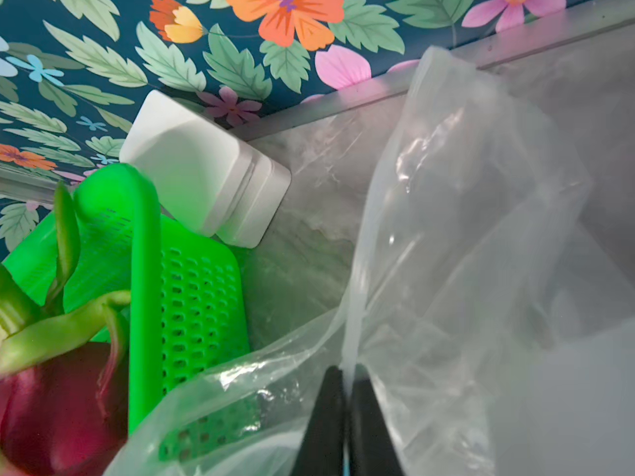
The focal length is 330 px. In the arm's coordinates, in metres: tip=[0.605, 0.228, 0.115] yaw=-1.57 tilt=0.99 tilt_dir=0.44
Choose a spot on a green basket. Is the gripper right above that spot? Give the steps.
Green basket: pixel (141, 253)
Where the gripper would land: (438, 367)
Offset right in the image: about -0.110 m
Offset up in the image: about 0.047 m
Image right, in the arm's axes = (cos(yaw), sin(yaw)) = (cos(-1.57), sin(-1.57)) = (0.001, -1.000)
Image up, in the arm's axes = (-sin(yaw), cos(yaw)) = (1.000, 0.001)
Move = offset right * image right + offset up * image up = -0.110 * (0.001, -1.000) + 0.047 * (1.000, 0.001) = (0.047, 0.110) m
Goal = tip + move = (0.605, 0.228) + (0.047, 0.110) = (0.652, 0.338) m
Length of the move = sqrt(0.047^2 + 0.110^2) = 0.120 m
Lined up (within 0.02 m)? 0.120 >= 0.02, so no
